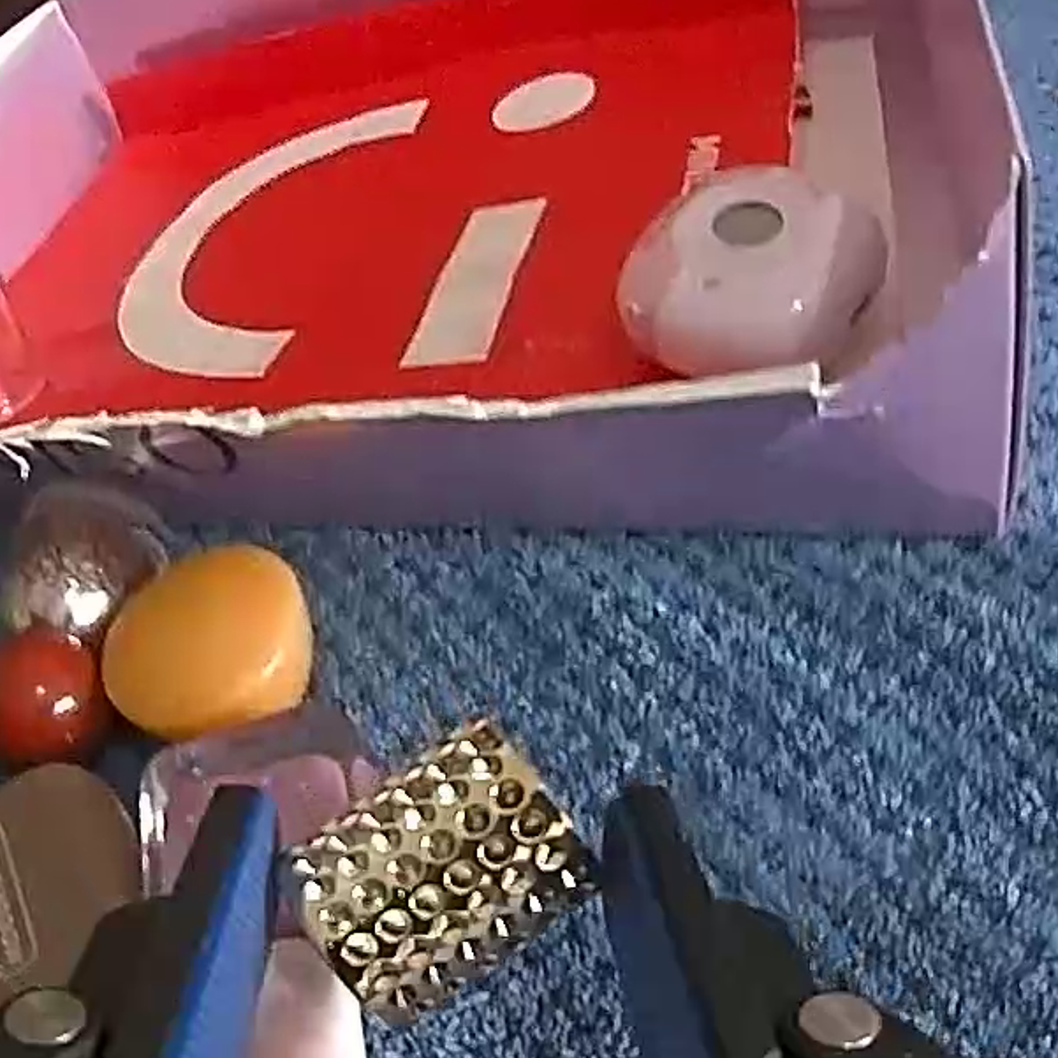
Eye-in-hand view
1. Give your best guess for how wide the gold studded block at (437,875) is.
3.1 centimetres
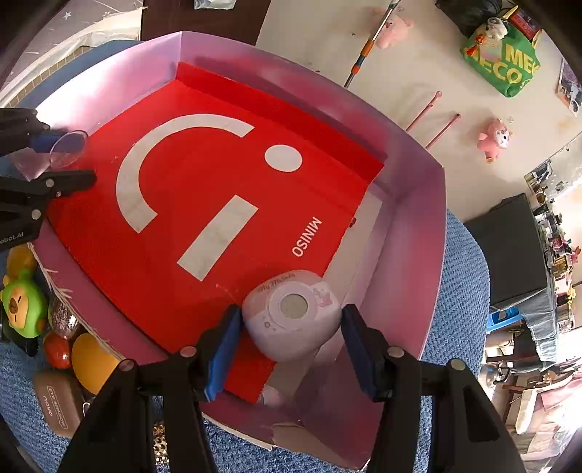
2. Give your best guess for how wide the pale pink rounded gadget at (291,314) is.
4.6 centimetres
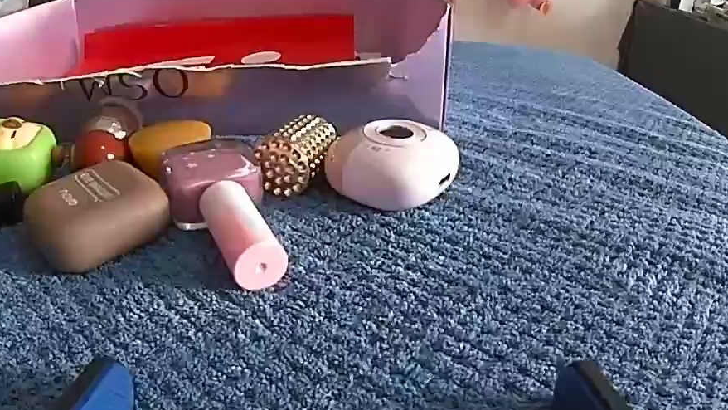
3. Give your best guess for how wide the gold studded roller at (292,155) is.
2.3 centimetres
